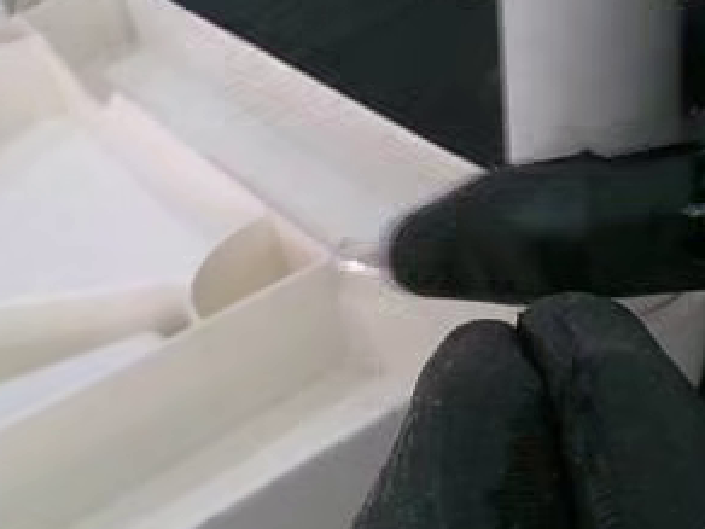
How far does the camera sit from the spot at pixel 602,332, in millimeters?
Around 83 mm
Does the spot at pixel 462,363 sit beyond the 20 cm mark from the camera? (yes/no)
No
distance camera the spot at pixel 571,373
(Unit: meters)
Around 0.077 m
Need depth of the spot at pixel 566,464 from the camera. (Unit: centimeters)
Around 6.9 cm
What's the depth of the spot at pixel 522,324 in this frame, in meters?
Around 0.100 m
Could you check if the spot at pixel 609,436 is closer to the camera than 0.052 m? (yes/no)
No
